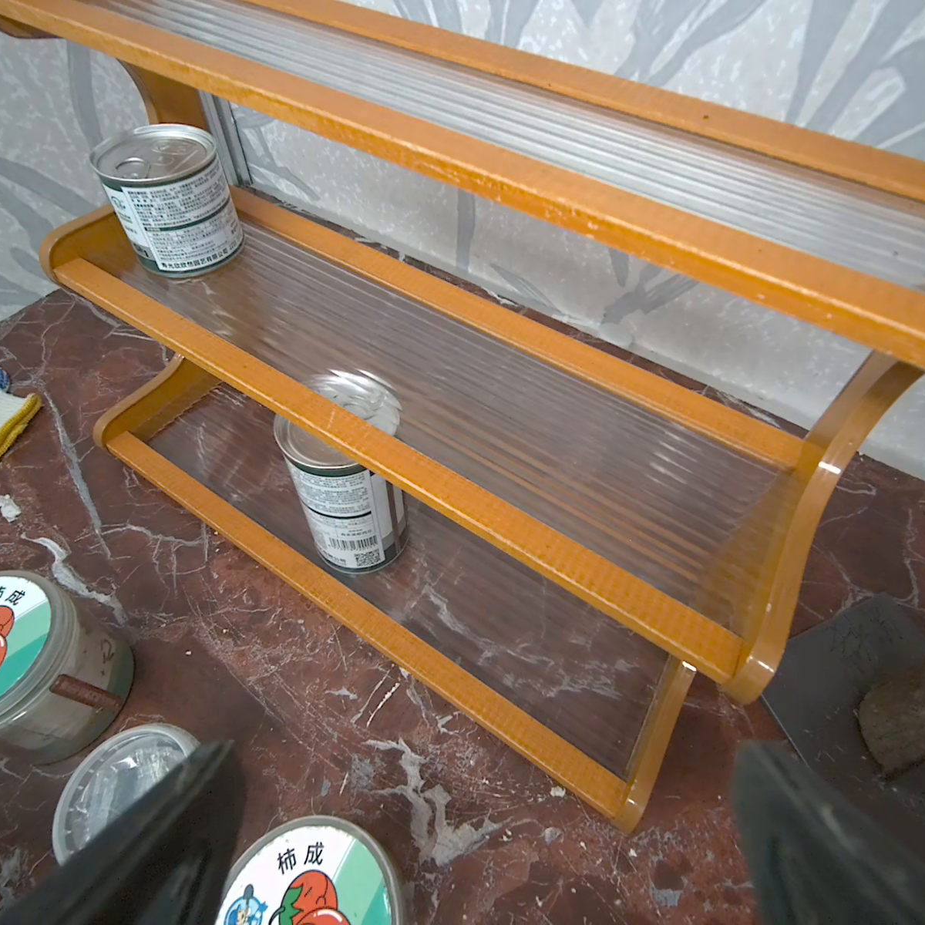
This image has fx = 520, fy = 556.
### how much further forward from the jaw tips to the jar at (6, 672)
About 5.4 inches.

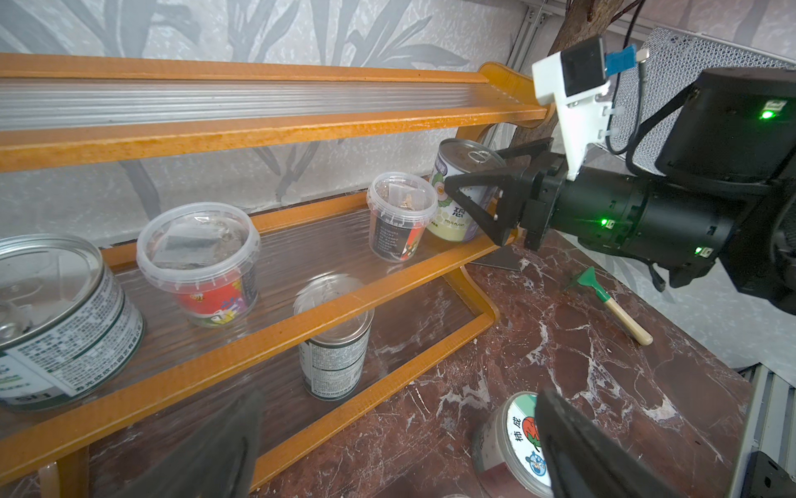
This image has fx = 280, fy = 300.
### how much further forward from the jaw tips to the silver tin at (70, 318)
About 2.1 inches.

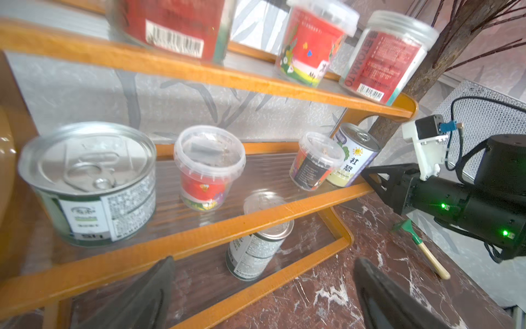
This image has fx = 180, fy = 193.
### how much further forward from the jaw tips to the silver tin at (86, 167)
About 2.0 inches.

